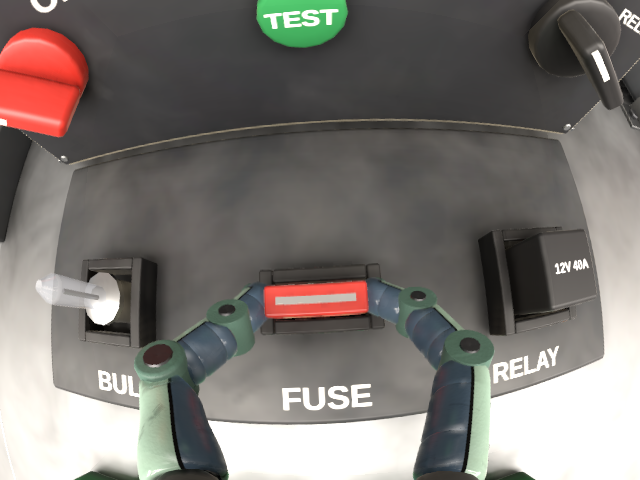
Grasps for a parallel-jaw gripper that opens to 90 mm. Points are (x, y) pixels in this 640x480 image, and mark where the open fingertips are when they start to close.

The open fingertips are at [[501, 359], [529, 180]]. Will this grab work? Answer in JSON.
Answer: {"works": false, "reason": "blocked"}

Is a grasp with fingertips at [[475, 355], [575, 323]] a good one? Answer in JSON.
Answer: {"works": false, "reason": "slips"}

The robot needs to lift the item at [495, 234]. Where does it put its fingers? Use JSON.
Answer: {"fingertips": [[519, 211], [534, 351]]}

